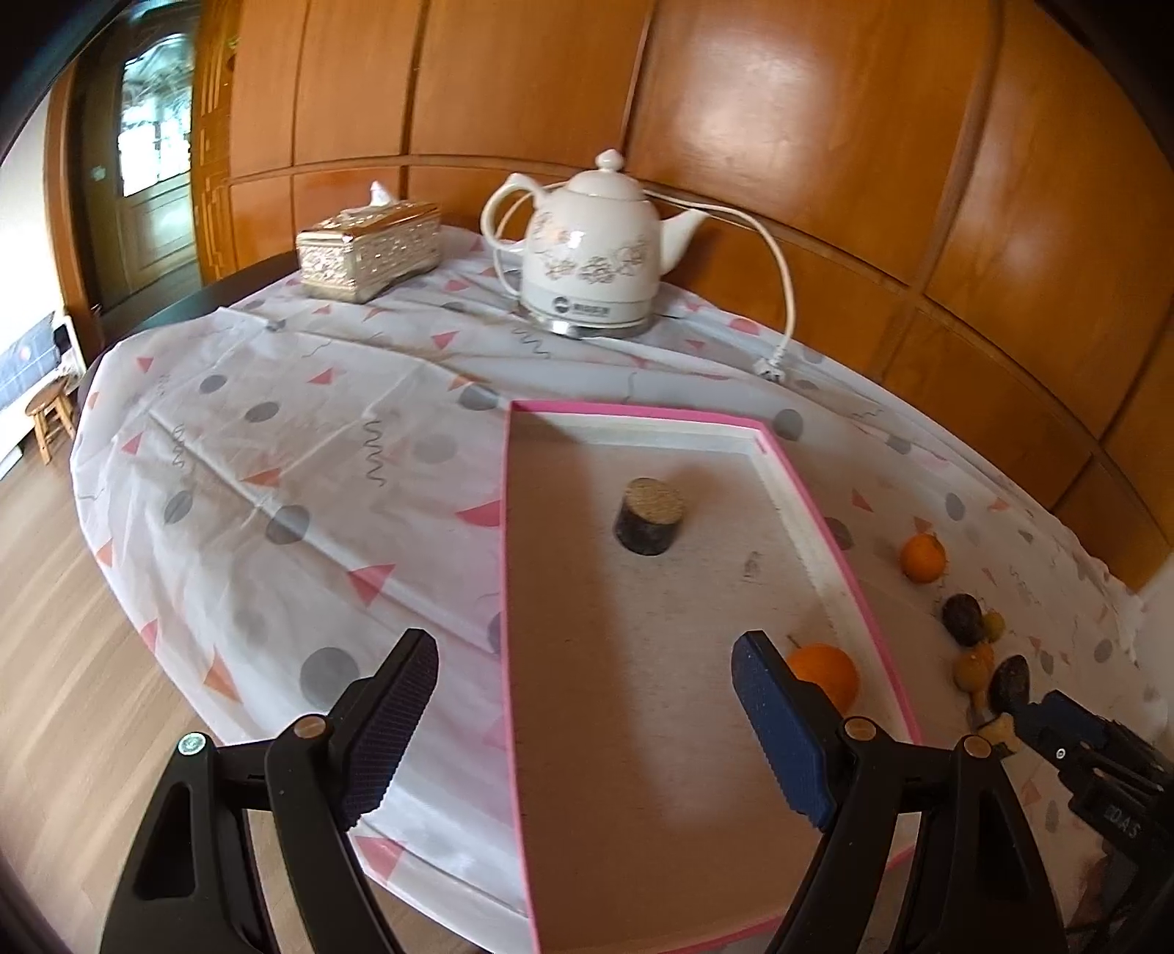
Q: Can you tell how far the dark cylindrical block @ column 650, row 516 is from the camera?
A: 23.1 cm
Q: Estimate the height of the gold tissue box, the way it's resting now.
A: 9.4 cm
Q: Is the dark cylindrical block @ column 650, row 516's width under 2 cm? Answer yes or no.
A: no
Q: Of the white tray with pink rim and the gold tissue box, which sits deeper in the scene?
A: the gold tissue box
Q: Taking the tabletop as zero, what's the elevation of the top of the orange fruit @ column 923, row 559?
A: 2.1 cm
